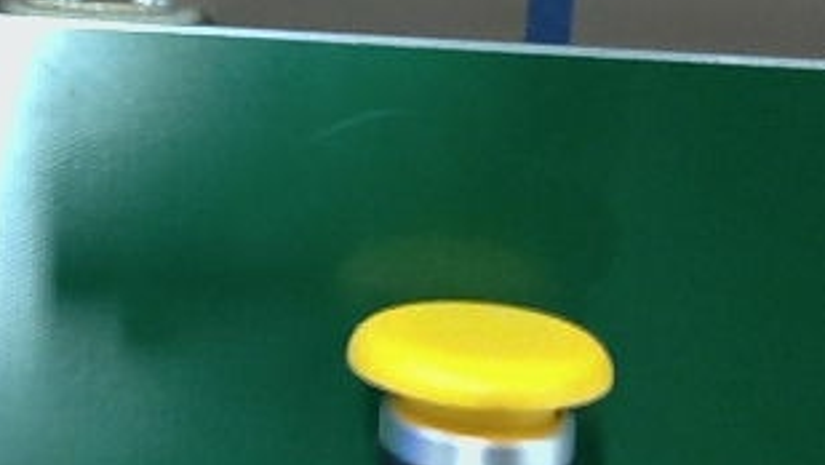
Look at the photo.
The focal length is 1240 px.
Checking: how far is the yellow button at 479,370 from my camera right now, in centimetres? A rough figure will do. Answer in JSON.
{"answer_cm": 20}
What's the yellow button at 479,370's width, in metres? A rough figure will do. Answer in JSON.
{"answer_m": 0.02}
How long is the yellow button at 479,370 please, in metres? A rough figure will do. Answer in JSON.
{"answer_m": 0.04}
